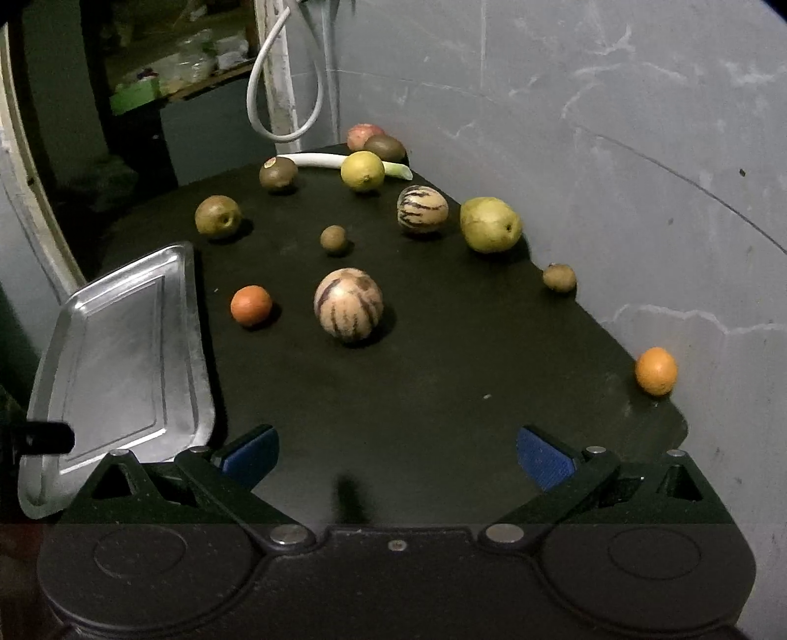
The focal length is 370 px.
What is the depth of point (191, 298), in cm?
30.0
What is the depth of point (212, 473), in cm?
7.6
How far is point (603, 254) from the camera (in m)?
0.26
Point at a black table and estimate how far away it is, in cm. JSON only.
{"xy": [441, 394], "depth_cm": 24.3}
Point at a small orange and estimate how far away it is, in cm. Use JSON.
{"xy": [251, 304], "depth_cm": 27.7}
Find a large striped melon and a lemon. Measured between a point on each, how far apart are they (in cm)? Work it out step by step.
Large striped melon: pixel (347, 304), depth ≈ 24.9 cm
Lemon: pixel (362, 170), depth ≈ 42.5 cm
Gap in the image plane ≈ 18.8 cm
Depth gap = 42.5 − 24.9 = 17.6 cm
Straight-line distance = √(gap in the image plane² + depth gap²) = √(18.8² + 17.6²) = 25.8 cm
